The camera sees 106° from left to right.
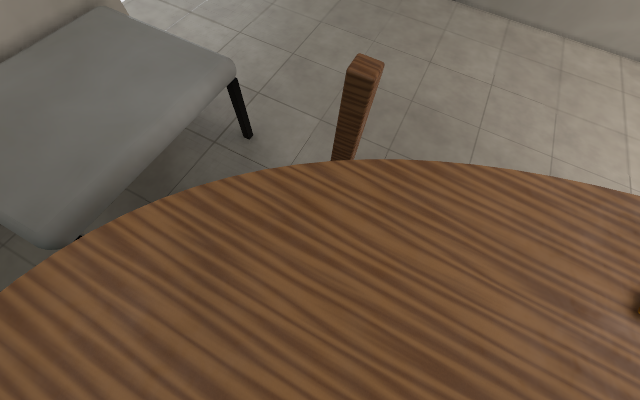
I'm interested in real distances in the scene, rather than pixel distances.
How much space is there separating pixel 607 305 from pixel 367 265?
40.0 centimetres

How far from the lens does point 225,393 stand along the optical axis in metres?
0.323

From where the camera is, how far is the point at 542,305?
15.55 inches

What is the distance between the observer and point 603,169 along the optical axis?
4.812ft

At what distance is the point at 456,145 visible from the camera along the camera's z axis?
147.5cm

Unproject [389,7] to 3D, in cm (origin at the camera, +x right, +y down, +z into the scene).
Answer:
(58.7, -162.5, 205.7)

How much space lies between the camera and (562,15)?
1.935m

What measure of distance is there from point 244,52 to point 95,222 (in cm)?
137.6

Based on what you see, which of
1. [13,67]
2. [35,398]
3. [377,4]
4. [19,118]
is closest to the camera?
[35,398]

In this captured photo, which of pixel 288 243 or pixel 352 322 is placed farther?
pixel 288 243

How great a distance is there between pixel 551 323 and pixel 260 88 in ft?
5.501

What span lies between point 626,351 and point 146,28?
5.440 ft

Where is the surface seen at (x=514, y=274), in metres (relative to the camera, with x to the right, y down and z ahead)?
(0.330, 0.126, 0.414)

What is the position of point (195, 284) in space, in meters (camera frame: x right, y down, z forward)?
(-0.192, 0.131, 0.376)

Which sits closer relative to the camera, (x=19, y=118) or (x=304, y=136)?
(x=19, y=118)

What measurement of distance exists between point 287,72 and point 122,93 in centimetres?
104.2

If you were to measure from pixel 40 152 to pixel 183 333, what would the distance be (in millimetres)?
841

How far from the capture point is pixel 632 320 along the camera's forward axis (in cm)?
39.4

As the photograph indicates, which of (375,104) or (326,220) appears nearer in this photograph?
(326,220)

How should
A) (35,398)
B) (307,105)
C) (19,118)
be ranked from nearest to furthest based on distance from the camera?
(35,398) < (19,118) < (307,105)

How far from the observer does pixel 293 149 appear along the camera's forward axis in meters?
1.389

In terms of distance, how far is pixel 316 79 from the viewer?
164.0 cm

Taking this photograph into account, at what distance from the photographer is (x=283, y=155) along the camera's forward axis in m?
1.368
